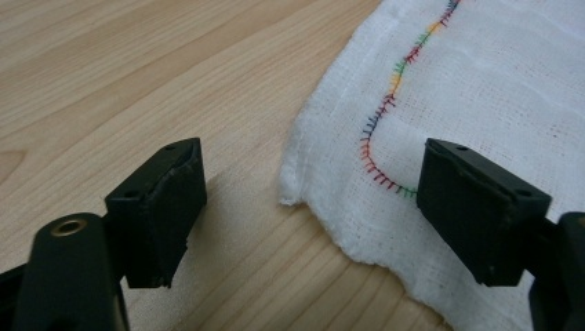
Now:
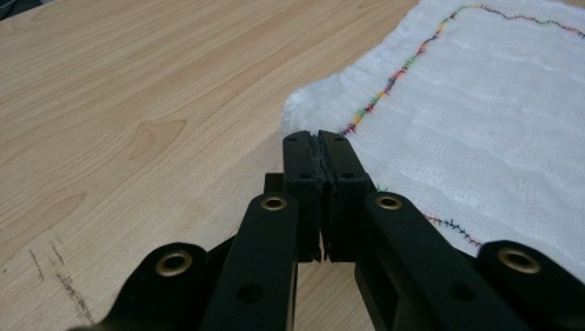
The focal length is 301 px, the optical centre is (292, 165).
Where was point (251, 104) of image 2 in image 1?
[147, 126]
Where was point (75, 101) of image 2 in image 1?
out of view
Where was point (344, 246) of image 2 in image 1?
on the gripper
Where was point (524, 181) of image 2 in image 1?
out of view
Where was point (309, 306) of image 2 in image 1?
out of view
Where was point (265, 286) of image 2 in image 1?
on the gripper
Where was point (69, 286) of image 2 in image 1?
out of view
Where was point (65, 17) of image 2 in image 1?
out of view
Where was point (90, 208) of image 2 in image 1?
out of view
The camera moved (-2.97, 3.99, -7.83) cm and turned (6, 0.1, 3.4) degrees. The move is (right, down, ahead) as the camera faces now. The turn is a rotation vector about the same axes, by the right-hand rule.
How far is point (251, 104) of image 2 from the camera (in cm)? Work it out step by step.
In image 1: (147, 126)
Lens distortion: small
With the camera's turn undone = (147, 126) rotated by (-6, -0.1, -3.4) degrees = (146, 166)
Disparity in x = 146 - 251 = -105 px
Pixels from centre = 146 - 292 = -146 px
Depth = (focal length * move right - pixels from centre * move ahead) / disparity = (301 * (-2.97) - (-146) * (-7.83)) / (-105) = (-893.97 - 1143.18) / (-105) = -2037.15 / (-105) = 19.4 cm
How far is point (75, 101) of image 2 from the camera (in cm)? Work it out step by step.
In image 1: out of view, so can't triangulate
Depth by eye ≈ 19.0 cm
